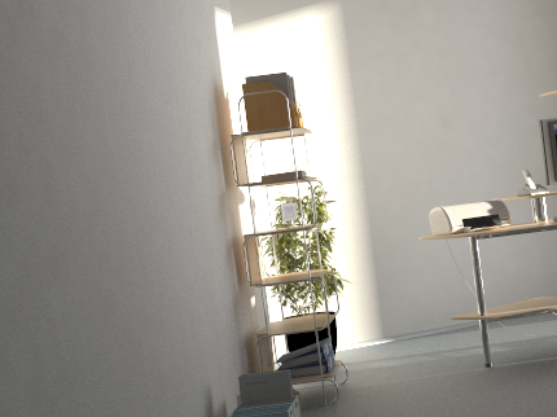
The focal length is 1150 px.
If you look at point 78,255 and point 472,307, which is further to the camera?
point 472,307

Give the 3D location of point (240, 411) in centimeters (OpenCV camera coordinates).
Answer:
(-15, 83, 473)

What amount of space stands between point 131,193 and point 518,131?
482 cm

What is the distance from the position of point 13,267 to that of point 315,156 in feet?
16.3

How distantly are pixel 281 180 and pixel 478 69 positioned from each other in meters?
3.00

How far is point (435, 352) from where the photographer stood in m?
6.92

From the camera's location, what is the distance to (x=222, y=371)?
16.7ft

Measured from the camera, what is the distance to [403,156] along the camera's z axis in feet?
25.9

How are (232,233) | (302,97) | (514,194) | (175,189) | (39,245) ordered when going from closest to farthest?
1. (39,245)
2. (175,189)
3. (232,233)
4. (302,97)
5. (514,194)

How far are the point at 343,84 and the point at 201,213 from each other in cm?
291

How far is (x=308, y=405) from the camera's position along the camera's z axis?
224 inches

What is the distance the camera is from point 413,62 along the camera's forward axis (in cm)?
795

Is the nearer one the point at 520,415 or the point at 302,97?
the point at 520,415

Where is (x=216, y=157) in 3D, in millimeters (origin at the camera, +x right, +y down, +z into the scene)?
(-293, -248, 5651)

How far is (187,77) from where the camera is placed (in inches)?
204

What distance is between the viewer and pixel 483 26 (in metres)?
8.15

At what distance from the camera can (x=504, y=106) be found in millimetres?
8174

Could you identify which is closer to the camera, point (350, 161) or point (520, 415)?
point (520, 415)

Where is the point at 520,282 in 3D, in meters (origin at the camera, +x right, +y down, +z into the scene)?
(1.74, 0.54, 8.16)

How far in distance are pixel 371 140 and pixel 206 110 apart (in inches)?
97.5

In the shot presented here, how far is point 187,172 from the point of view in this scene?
4.91m

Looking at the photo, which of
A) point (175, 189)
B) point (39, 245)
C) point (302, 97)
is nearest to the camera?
point (39, 245)

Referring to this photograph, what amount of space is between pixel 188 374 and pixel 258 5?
3706 mm
